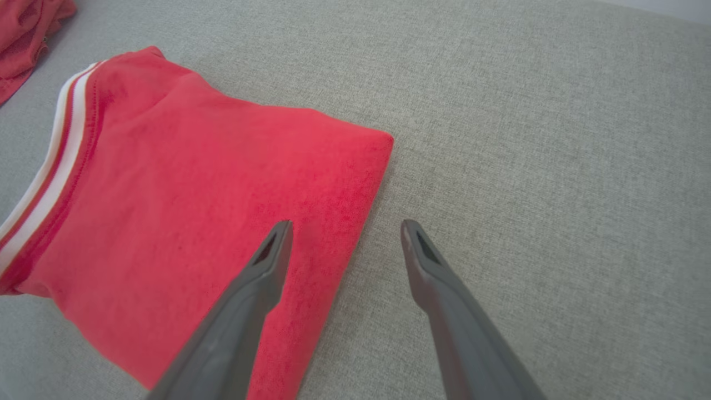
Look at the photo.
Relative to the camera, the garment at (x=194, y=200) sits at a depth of 5 inches.
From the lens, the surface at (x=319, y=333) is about 5 inches away.
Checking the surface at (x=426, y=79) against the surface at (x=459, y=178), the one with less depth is the surface at (x=459, y=178).
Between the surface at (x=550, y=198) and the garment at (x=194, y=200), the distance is 7 inches.
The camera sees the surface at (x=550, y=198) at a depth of 5 inches.
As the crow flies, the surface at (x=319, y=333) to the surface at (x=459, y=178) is 4 inches.
